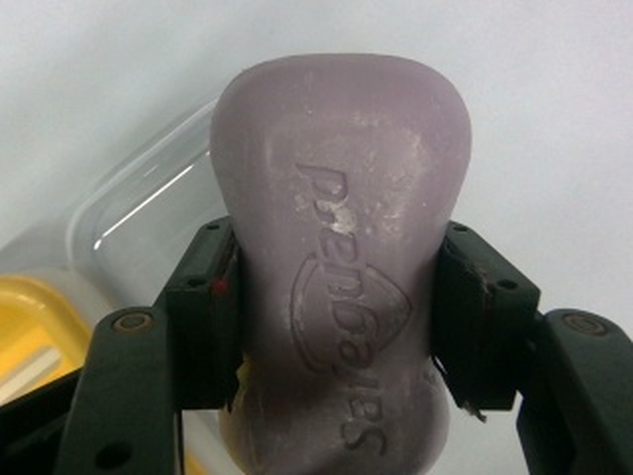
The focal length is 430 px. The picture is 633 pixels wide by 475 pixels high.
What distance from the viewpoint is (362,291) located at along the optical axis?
73 millimetres

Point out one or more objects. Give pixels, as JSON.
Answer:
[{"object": "clear plastic lid", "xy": [141, 212]}]

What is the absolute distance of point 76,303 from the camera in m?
0.137

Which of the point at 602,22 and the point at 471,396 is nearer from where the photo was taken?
the point at 471,396

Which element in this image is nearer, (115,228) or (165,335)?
(165,335)

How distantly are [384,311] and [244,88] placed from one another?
0.045m

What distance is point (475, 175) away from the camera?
167 millimetres

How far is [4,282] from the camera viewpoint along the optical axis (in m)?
0.128

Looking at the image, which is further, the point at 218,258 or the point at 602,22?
the point at 602,22

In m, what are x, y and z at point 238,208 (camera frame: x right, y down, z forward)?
(-0.014, -0.005, 0.076)

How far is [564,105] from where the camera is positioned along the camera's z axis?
167 mm

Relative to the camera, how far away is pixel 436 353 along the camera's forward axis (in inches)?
3.40

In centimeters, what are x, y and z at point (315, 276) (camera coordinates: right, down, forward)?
(0.0, 0.6, 7.2)

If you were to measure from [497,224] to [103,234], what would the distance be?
152mm

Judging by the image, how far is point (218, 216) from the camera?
164mm

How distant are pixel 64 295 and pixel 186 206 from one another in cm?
5.3

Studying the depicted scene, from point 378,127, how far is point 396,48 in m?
0.110

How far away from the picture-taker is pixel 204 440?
16.4 centimetres
